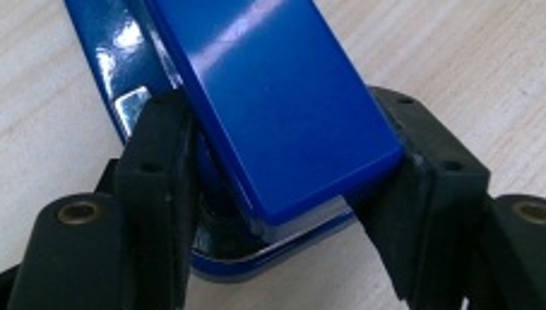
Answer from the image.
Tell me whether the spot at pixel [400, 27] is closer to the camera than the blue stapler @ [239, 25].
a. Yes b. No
b
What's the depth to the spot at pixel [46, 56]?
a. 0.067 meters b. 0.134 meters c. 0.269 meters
b
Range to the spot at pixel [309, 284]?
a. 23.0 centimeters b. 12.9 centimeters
b
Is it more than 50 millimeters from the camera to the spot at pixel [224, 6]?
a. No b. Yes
b
